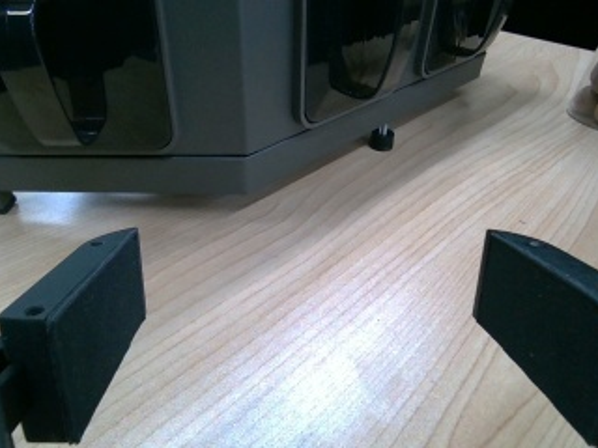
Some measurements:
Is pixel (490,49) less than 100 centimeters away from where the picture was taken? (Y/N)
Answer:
Y
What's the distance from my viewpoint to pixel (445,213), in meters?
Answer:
Somewhere near 0.216 meters.
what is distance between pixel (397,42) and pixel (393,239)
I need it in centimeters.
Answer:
approx 8.9 centimeters
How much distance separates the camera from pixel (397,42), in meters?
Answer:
0.179 meters.
